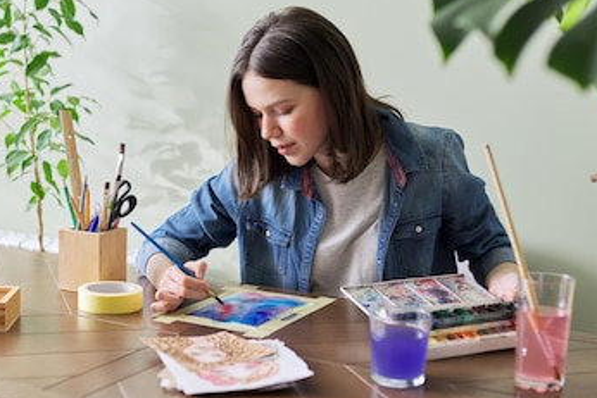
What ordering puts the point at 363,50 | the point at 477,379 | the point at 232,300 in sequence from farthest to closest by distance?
1. the point at 363,50
2. the point at 232,300
3. the point at 477,379

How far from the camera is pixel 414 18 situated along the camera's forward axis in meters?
2.14

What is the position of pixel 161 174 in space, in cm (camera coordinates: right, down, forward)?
(-35, -6, 244)

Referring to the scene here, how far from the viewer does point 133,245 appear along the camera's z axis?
245 centimetres

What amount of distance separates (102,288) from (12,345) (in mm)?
249

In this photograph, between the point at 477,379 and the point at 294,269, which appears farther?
the point at 294,269

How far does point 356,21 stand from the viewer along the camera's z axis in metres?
2.19

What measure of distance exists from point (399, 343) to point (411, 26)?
110 centimetres

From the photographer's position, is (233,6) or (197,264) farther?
(233,6)

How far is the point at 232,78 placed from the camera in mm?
1752

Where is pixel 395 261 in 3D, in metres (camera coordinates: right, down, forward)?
(0.18, 0.11, 1.77)

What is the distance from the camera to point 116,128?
248 cm

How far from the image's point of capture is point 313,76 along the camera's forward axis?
1.69 metres

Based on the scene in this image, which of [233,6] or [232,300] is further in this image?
[233,6]

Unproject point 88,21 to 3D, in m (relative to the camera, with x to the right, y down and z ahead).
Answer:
(-0.54, -0.46, 2.49)

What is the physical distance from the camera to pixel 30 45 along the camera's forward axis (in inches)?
89.5

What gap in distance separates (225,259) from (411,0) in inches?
30.0

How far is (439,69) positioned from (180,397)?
120 cm

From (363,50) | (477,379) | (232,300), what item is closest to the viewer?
(477,379)

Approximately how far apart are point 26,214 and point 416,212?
1.29 meters

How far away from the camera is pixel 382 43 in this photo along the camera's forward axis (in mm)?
2176

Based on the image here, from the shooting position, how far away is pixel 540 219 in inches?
81.9

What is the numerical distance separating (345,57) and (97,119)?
0.99m
